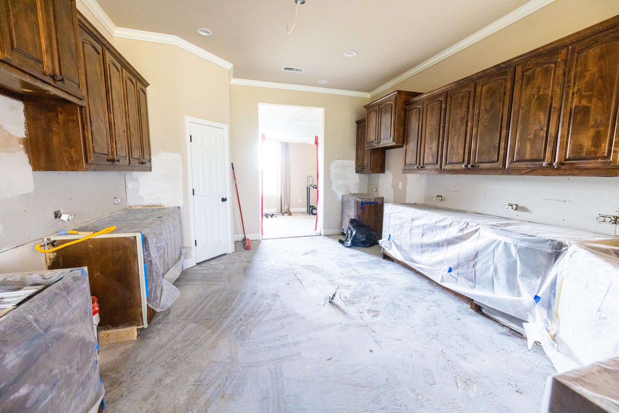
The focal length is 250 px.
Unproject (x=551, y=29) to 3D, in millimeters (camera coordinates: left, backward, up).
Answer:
(-2270, -2328, 1662)

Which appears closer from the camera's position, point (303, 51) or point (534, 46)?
point (534, 46)

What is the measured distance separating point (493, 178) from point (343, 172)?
2.93m

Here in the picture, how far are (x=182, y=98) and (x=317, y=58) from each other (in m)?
2.05

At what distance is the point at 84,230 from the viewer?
2.10 m

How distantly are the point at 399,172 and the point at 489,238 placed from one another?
238 cm

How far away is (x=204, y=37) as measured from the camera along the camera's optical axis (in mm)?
3229

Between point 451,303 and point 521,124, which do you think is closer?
point 521,124

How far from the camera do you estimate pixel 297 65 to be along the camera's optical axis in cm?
402

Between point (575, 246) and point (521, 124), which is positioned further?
point (521, 124)

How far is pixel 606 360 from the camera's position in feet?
2.44

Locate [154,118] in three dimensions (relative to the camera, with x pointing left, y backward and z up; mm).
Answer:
(2065, -3318, 1180)

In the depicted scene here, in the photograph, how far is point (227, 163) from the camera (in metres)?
4.11

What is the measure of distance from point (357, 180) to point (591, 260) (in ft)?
13.8

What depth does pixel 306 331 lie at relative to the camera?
86.1 inches

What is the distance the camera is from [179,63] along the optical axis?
11.0 feet

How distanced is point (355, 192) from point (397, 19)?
3288 millimetres

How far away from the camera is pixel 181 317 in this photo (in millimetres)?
2385

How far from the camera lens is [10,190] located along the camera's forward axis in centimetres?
159

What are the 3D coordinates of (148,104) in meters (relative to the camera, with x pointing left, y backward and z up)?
(2.12, -3.28, 1.35)

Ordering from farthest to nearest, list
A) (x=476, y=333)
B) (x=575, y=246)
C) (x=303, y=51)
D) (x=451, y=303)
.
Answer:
(x=303, y=51) → (x=451, y=303) → (x=476, y=333) → (x=575, y=246)

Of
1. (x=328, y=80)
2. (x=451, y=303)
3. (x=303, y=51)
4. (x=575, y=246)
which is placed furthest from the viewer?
(x=328, y=80)

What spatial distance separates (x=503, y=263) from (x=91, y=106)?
12.2 feet
